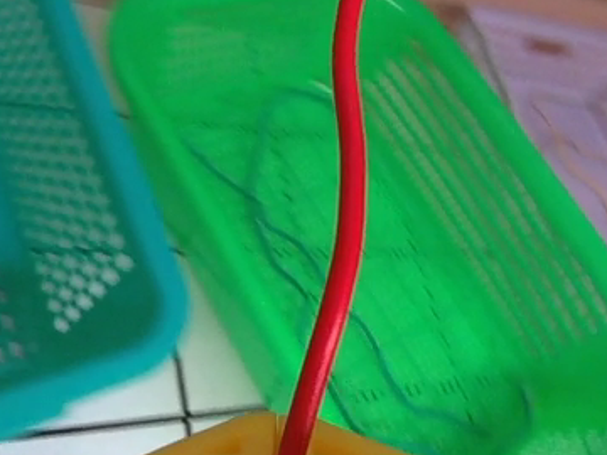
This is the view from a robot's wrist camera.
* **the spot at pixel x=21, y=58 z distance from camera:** 0.339 metres
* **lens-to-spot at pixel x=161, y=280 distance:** 0.275 metres
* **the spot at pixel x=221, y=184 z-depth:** 0.445 metres
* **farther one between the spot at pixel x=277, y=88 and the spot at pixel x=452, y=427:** The spot at pixel x=277, y=88
